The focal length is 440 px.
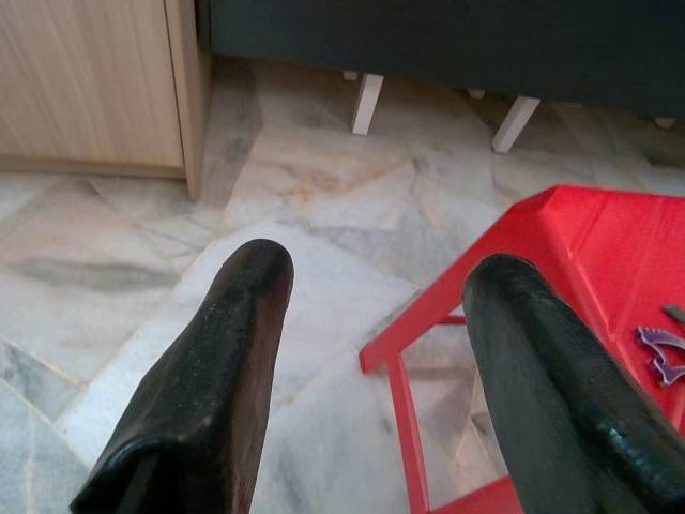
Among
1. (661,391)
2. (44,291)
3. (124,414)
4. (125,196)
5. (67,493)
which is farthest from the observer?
(125,196)

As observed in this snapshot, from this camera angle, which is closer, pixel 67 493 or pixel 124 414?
pixel 124 414

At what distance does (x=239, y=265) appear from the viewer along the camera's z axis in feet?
0.302

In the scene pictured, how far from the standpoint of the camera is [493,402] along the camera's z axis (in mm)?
89

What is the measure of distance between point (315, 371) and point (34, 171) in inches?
24.37

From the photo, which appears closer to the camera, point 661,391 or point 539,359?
point 539,359

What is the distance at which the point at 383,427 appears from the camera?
0.654 metres

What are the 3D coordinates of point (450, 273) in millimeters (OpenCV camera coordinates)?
(112, 20, 476)

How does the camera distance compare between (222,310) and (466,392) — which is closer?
(222,310)

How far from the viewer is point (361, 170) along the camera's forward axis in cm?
98.0

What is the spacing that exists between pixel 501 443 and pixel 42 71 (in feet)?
2.404

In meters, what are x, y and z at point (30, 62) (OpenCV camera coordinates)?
(-0.424, -0.258, 0.580)

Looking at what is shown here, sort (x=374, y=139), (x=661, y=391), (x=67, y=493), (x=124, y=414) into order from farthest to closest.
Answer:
(x=374, y=139) > (x=67, y=493) > (x=661, y=391) > (x=124, y=414)

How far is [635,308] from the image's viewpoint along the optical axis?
0.306m

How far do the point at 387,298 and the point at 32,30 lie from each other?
646mm

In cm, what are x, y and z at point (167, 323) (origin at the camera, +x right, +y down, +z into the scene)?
(-28.1, 10.8, 67.8)

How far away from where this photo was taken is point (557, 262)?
331mm

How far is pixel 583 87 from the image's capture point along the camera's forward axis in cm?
91.2

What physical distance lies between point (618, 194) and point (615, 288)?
0.115m

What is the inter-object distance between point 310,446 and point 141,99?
0.564 metres

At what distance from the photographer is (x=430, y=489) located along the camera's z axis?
0.627 m

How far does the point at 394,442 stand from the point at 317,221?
431mm

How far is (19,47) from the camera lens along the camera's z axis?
22.19 inches
